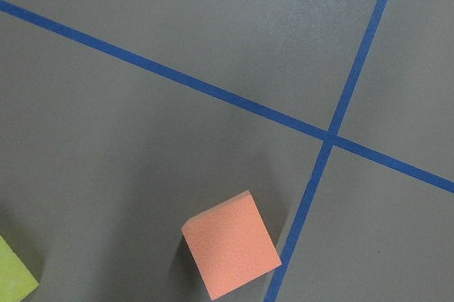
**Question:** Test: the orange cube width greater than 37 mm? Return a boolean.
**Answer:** true

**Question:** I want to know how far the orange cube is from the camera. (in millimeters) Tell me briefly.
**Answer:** Roughly 326 mm.

